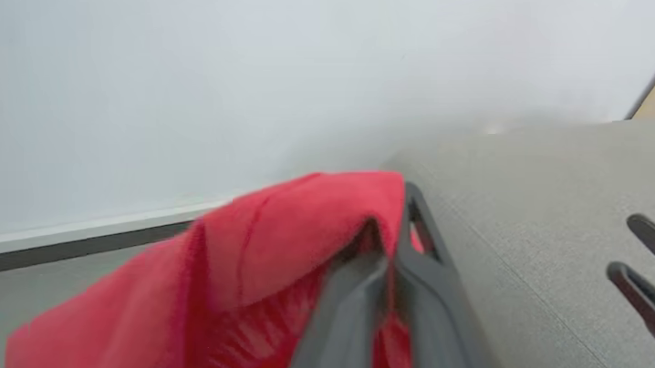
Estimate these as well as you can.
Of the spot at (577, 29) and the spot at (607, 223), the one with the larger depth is the spot at (577, 29).
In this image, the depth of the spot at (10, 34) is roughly 0.522 m.
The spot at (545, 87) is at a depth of 1.168 m.
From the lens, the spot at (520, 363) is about 0.477 m away.
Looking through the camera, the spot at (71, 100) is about 0.603 m away.
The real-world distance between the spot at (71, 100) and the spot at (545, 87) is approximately 1.104 m.
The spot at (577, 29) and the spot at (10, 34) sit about 1.172 m from each other.
